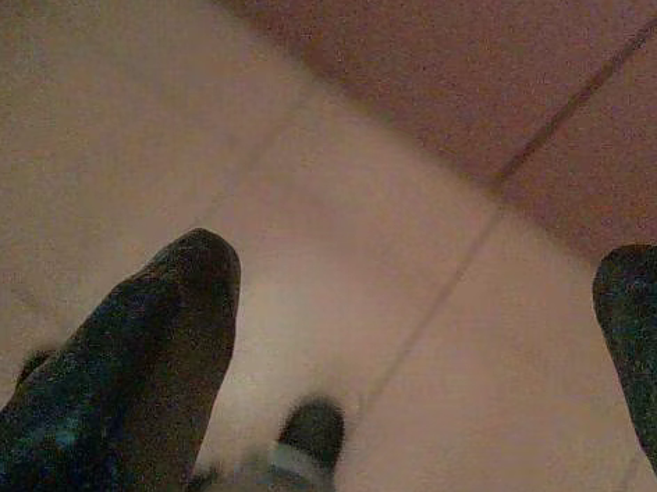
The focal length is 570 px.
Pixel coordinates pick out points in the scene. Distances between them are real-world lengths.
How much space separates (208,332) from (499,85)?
1.527 feet

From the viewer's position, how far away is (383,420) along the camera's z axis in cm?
64.4

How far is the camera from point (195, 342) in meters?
0.081

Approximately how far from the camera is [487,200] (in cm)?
68.5

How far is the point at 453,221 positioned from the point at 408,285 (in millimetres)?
97

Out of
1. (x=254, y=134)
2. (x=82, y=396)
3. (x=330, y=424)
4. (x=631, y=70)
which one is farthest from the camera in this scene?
(x=254, y=134)

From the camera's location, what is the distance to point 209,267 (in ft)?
0.293

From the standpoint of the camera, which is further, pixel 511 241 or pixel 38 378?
pixel 511 241

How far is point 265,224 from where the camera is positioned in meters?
0.681

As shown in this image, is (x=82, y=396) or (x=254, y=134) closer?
(x=82, y=396)

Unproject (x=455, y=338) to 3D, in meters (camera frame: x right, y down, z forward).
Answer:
(0.152, 0.110, 0.661)

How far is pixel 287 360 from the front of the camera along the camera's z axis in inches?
25.80

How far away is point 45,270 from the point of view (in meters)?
0.671

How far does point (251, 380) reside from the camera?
2.133 ft

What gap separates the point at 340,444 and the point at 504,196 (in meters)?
0.354

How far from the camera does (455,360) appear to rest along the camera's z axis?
25.86 inches

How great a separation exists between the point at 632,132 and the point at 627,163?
42 millimetres

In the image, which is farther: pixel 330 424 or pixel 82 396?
pixel 330 424

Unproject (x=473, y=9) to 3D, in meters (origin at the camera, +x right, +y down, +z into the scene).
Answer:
(0.115, -0.188, 0.431)

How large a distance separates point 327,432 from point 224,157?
0.348 m

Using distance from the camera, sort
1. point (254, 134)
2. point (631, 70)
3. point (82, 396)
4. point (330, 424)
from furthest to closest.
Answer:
point (254, 134)
point (330, 424)
point (631, 70)
point (82, 396)

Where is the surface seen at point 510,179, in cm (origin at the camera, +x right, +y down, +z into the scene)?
(20.9, -7.6, 63.0)

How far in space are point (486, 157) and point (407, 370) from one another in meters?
0.263
